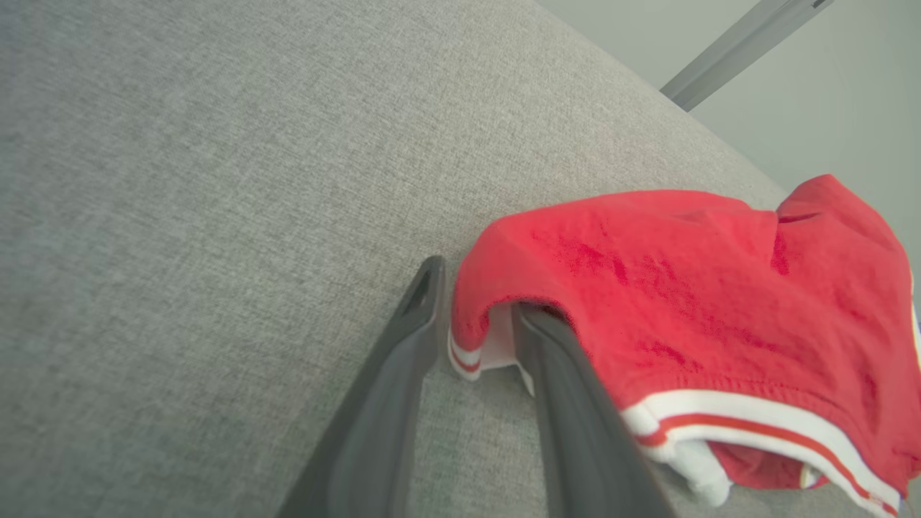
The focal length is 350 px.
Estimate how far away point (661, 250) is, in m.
0.12
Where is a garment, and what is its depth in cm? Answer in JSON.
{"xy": [734, 304], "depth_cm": 11.6}
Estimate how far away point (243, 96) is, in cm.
12.3
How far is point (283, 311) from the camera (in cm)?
10.1
